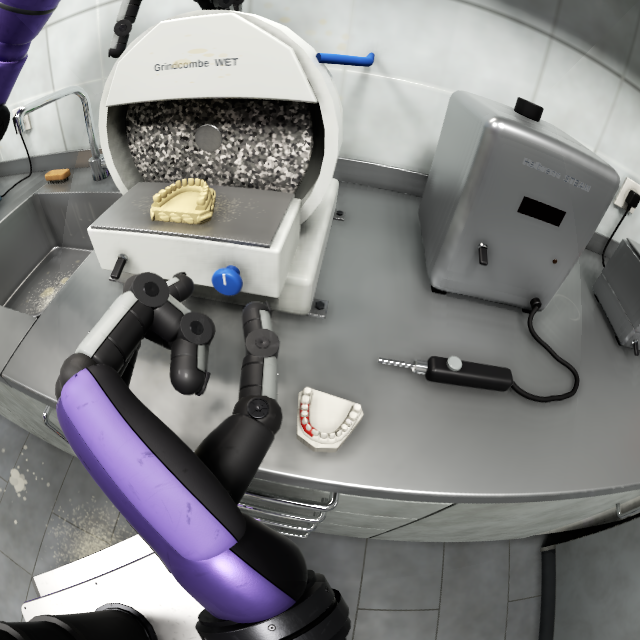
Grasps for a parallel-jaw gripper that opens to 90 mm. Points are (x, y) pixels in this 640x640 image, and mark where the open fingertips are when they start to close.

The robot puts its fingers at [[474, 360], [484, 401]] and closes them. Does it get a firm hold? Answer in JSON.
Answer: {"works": true}

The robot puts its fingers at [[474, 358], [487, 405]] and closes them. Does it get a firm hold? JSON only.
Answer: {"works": true}

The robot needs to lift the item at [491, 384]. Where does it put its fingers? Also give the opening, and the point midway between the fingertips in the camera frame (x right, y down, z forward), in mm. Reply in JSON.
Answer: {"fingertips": [[437, 350], [454, 401]], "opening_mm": 73, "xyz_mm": [153, 67, 382]}

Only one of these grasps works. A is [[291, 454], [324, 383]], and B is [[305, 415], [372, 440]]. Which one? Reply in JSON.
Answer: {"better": "A", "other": "finger_hits_object"}

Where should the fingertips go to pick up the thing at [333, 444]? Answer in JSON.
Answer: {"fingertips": [[285, 413], [367, 434]]}

